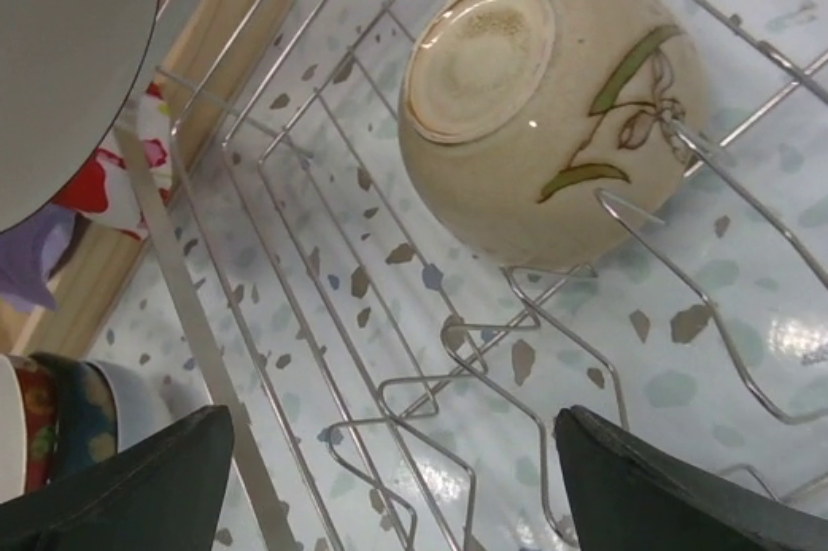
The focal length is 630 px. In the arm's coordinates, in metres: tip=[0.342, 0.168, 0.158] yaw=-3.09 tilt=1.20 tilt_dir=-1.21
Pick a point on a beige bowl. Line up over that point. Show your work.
Beige bowl: at (549, 75)
Spot straight below the gripper: (609, 446)
Error right in the picture ≈ 0.026 m (measured parallel to the ground, though from here the point appears left of the landing spot)
Error up in the picture ≈ 0.108 m
Picture right, in the arm's axes = (cos(yaw), sin(yaw)) = (cos(-3.09), sin(-3.09)) = (-0.999, -0.052)
Picture up, in the arm's axes = (-sin(yaw), cos(yaw)) = (0.052, -0.999)
Move = error right × picture right + error up × picture up = 0.026 × (-0.999, -0.052) + 0.108 × (0.052, -0.999) = (-0.020, -0.109) m
Target = tip + move = (0.342, 0.168) + (-0.020, -0.109) = (0.322, 0.059) m
Distance to move = √((-0.020)² + (-0.109)²) = 0.111 m
Already lined up (within 0.02 m)? 0.111 ≥ 0.02, so no
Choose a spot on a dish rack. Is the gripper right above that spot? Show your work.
Dish rack: at (396, 372)
Spot straight below the gripper: (609, 446)
Error right in the picture ≈ -0.110 m
Error up in the picture ≈ 0.043 m
Picture right, in the arm's axes = (cos(yaw), sin(yaw)) = (cos(-3.09), sin(-3.09)) = (-0.999, -0.052)
Picture up, in the arm's axes = (-sin(yaw), cos(yaw)) = (0.052, -0.999)
Move = error right × picture right + error up × picture up = -0.110 × (-0.999, -0.052) + 0.043 × (0.052, -0.999) = (0.112, -0.037) m
Target = tip + move = (0.342, 0.168) + (0.112, -0.037) = (0.454, 0.131) m
Distance to move = √(0.112² + (-0.037)²) = 0.118 m
Lined up (within 0.02 m)? 0.118 ≥ 0.02, so no
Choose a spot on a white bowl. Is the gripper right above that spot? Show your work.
White bowl: at (142, 412)
Spot straight below the gripper: (609, 446)
Error right in the picture ≈ -0.281 m
Error up in the picture ≈ 0.030 m
Picture right, in the arm's axes = (cos(yaw), sin(yaw)) = (cos(-3.09), sin(-3.09)) = (-0.999, -0.052)
Picture up, in the arm's axes = (-sin(yaw), cos(yaw)) = (0.052, -0.999)
Move = error right × picture right + error up × picture up = -0.281 × (-0.999, -0.052) + 0.030 × (0.052, -0.999) = (0.282, -0.015) m
Target = tip + move = (0.342, 0.168) + (0.282, -0.015) = (0.624, 0.153) m
Distance to move = √(0.282² + (-0.015)²) = 0.282 m
Lined up (within 0.02 m)? 0.282 ≥ 0.02, so no
